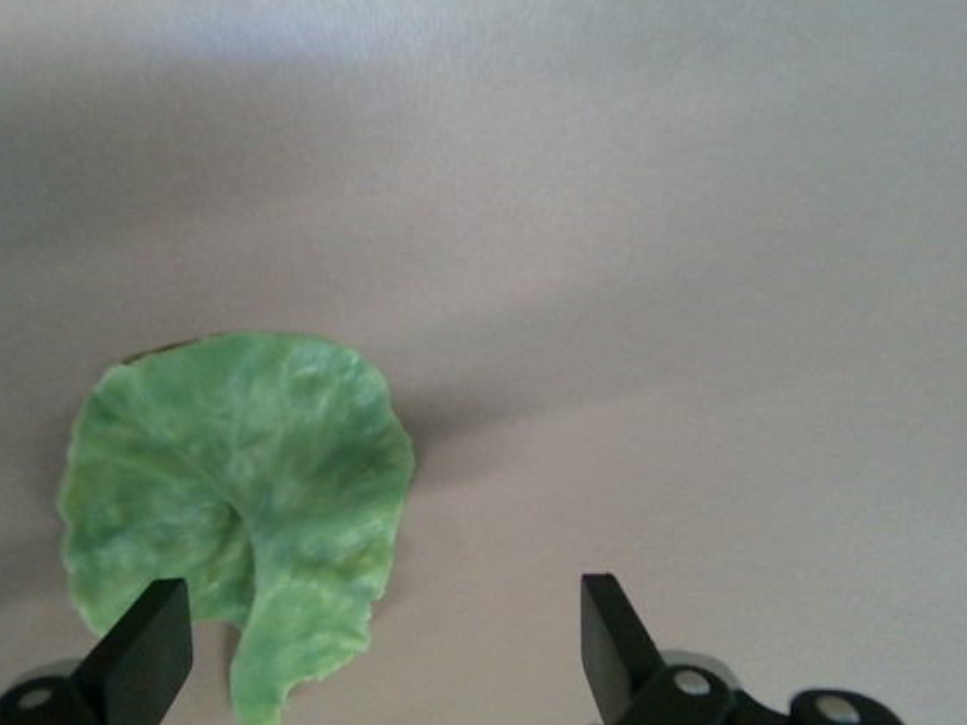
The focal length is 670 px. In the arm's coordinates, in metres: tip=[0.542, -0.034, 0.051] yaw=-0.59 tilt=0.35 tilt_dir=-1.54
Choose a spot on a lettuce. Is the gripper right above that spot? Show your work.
Lettuce: pixel (243, 461)
Going straight down, the gripper lands at: (358, 455)
Gap right in the picture ≈ -0.036 m
Gap up in the picture ≈ 0.004 m
Picture right, in the arm's axes = (cos(yaw), sin(yaw)) = (cos(-0.59), sin(-0.59)) = (0.831, -0.556)
Picture up, in the arm's axes = (-sin(yaw), cos(yaw)) = (0.556, 0.831)
Move = gap right × picture right + gap up × picture up = -0.036 × (0.831, -0.556) + 0.004 × (0.556, 0.831) = (-0.028, 0.023) m
Target = tip + move = (0.542, -0.034) + (-0.028, 0.023) = (0.514, -0.011) m
Length of the move = √((-0.028)² + 0.023²) = 0.036 m
Lined up (within 0.02 m)? 0.036 ≥ 0.02, so no
